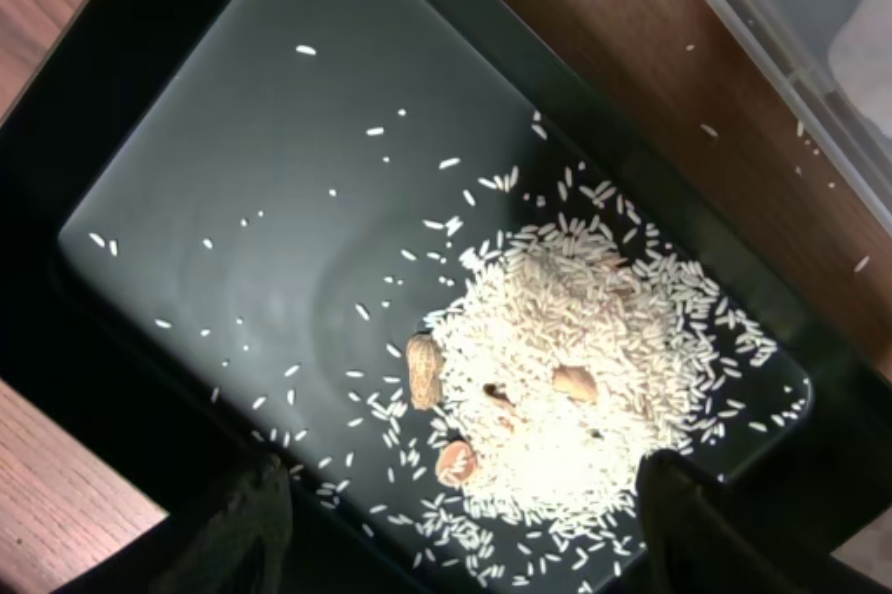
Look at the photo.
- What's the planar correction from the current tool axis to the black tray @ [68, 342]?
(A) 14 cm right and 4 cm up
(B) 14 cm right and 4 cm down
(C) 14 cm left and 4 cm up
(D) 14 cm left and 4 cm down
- D
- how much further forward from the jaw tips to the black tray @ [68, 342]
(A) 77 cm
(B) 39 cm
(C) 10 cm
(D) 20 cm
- C
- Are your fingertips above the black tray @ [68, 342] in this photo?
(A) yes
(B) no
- B
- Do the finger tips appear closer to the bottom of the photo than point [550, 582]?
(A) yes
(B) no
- B
